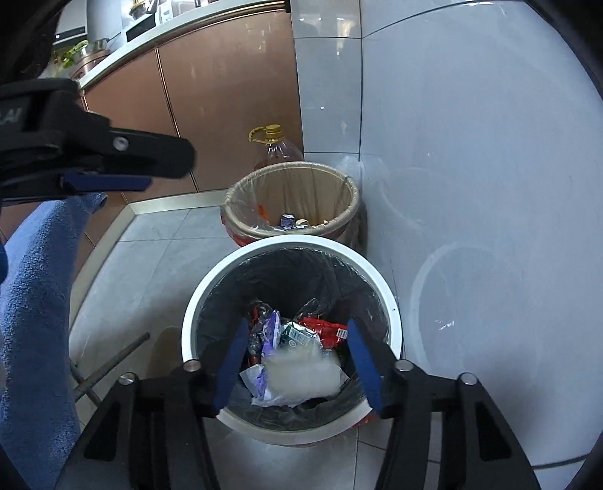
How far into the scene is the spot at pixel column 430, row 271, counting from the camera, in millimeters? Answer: 177 millimeters
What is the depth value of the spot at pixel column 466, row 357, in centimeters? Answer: 11 centimeters
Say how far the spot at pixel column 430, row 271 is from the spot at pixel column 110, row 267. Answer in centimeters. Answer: 109 centimeters
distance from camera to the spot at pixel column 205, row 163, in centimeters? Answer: 75 centimeters
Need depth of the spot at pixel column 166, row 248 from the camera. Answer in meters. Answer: 0.79 meters
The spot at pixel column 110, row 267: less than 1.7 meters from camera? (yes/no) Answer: Yes
